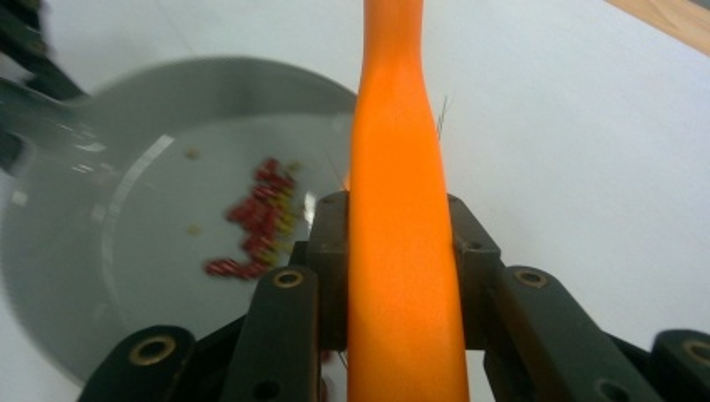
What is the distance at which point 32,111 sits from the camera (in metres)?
0.187

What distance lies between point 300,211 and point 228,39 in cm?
15.6

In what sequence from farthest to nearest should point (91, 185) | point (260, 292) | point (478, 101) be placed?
point (478, 101), point (91, 185), point (260, 292)

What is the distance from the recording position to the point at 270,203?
0.640ft

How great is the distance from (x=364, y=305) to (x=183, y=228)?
0.480 feet

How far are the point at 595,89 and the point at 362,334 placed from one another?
0.254m

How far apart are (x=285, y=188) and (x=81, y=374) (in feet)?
0.398

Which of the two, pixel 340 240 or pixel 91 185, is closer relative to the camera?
pixel 340 240

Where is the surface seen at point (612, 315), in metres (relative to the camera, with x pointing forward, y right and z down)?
(0.165, 0.118, 0.053)

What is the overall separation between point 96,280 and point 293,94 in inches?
5.90

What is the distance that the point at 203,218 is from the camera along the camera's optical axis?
0.190 metres

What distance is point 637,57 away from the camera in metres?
0.258

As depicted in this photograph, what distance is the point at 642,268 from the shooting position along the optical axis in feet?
0.580

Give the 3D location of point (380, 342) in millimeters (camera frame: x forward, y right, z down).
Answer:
(68, 5, 27)

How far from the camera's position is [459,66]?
0.821ft

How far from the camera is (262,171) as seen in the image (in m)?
0.206

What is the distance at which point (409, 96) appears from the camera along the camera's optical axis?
9.7 cm

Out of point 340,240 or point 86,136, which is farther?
point 86,136

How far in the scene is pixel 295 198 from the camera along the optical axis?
0.197 m

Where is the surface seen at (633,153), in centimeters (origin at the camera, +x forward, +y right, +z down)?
(21.4, 16.5, -2.8)

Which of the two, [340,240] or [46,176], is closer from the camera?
[340,240]

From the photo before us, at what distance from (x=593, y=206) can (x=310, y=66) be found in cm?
19.4

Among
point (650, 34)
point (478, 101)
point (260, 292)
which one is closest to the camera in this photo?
point (260, 292)
